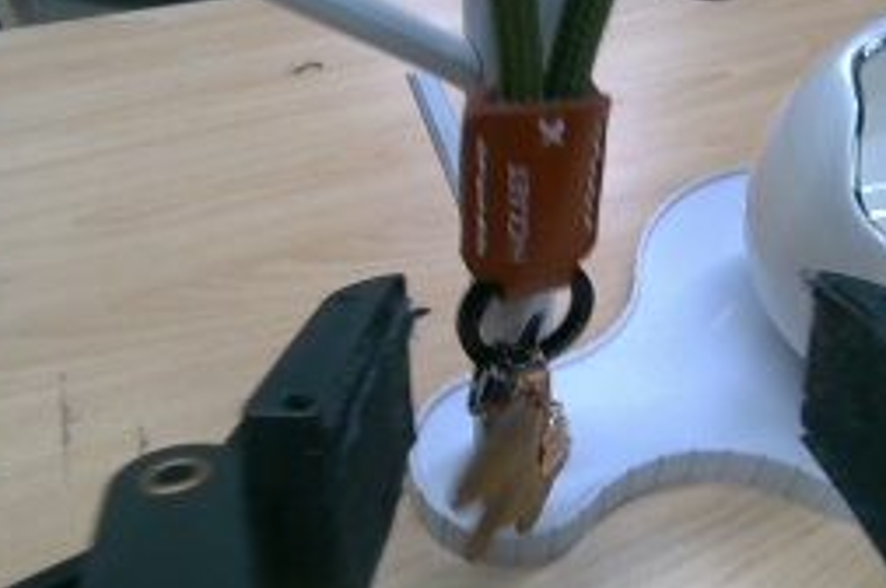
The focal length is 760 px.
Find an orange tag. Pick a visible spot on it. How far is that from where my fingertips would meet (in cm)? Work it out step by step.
Where the fingertips would meet: at (593, 337), depth ≈ 11.4 cm
Orange tag: at (530, 141), depth ≈ 12.2 cm
Forward = object depth - fingertip depth = 12.2 - 11.4 = 0.8 cm
Right of the fingertips ≈ -0.9 cm
Down from the fingertips ≈ -3.1 cm
Total distance = sqrt(forward^2 + right^2 + down^2) = sqrt(0.8^2 + (-0.9)^2 + (-3.1)^2) = 3.3 cm
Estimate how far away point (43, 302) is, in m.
0.265
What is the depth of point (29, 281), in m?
0.272
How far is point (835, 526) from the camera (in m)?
0.224
